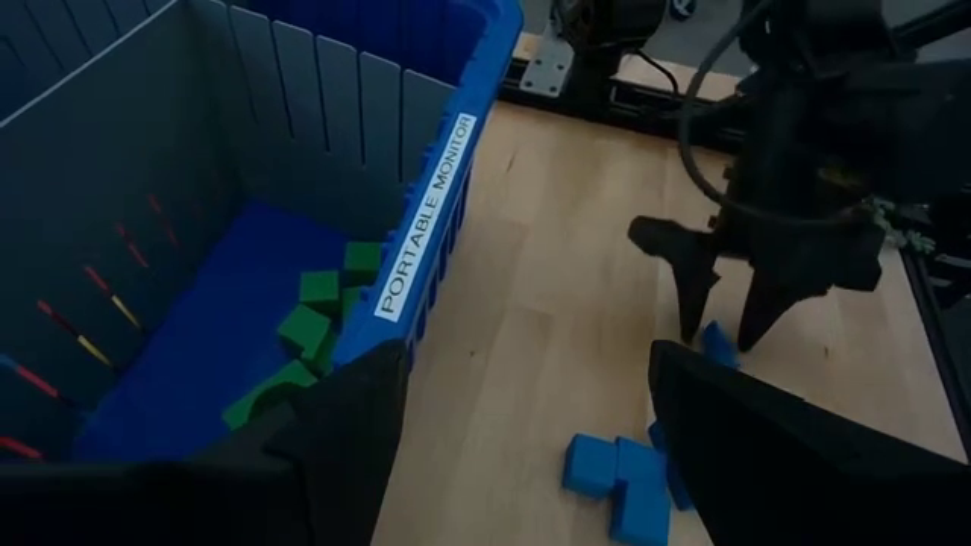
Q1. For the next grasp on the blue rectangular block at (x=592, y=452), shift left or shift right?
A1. For the blue rectangular block at (x=592, y=452), it's right.

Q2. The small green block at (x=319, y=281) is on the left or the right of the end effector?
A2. Left!

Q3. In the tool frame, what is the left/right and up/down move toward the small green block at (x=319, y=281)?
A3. In the end effector's frame, pointing the fingers straight at the small green block at (x=319, y=281) calls for a shift of 14.7 centimetres to the left and 8.1 centimetres down.

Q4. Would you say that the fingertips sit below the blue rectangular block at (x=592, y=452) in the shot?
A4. No.

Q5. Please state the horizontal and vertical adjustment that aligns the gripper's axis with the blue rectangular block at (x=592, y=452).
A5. The alignment correction needed for the blue rectangular block at (x=592, y=452) in the end effector's frame is 5.9 centimetres to the right and 16.9 centimetres down.

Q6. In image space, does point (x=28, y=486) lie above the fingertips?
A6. No.

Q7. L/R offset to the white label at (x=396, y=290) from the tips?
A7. Roughly 4.7 centimetres to the left for the white label.

